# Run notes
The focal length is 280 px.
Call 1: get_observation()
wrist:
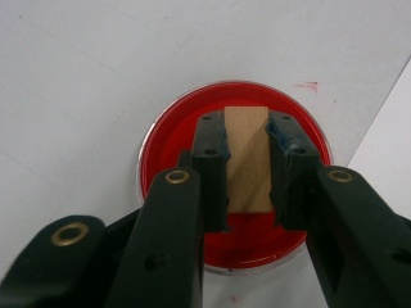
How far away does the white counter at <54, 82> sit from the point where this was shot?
about 14.2 centimetres
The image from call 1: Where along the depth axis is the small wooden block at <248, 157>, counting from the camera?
about 9.8 centimetres
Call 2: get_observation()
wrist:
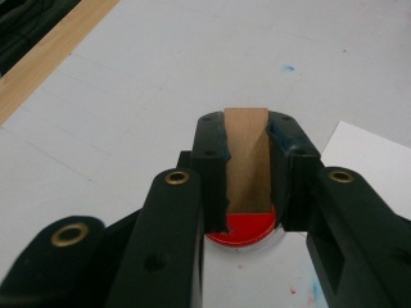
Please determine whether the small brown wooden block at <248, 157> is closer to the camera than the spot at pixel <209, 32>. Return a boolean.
true
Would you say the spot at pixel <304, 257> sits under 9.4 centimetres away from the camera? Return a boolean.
false
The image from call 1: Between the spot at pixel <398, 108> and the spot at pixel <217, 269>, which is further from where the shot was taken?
the spot at pixel <398, 108>
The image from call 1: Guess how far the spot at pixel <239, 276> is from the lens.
about 11.2 centimetres
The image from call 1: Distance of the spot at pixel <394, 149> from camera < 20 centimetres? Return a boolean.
true
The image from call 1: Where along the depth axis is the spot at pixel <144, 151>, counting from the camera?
about 11.3 centimetres
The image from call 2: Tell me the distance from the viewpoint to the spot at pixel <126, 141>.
about 28.8 centimetres
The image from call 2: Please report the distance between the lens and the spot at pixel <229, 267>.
about 21.1 centimetres
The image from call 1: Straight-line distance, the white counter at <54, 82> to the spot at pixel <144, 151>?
about 6.6 centimetres
